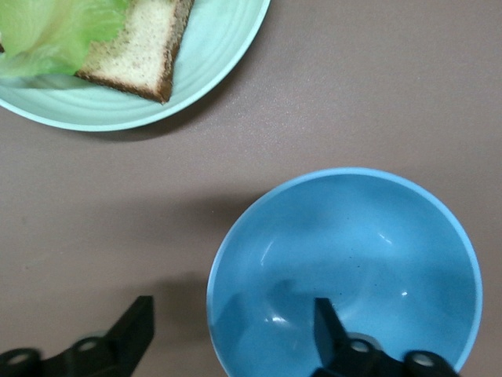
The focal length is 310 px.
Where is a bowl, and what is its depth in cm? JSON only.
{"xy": [358, 237], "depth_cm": 18.0}
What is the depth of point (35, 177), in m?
0.192
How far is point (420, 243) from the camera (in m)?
0.163
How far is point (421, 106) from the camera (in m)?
0.190
